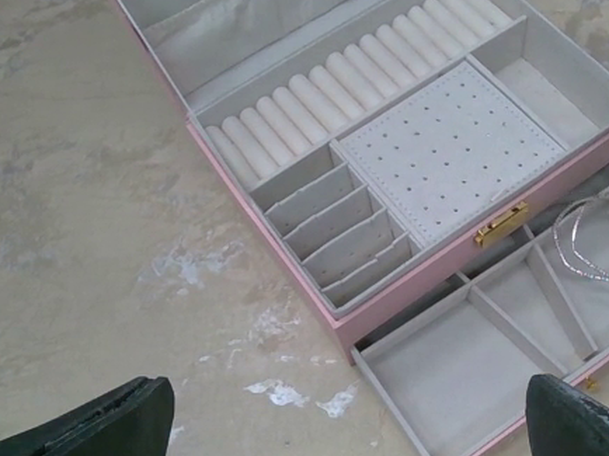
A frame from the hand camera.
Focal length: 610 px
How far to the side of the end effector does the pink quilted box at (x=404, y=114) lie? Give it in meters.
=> right by 0.025
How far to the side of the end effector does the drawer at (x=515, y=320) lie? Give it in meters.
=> right by 0.096
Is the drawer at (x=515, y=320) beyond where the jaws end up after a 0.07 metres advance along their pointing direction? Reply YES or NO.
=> YES
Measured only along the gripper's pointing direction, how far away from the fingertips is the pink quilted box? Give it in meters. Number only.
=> 0.252
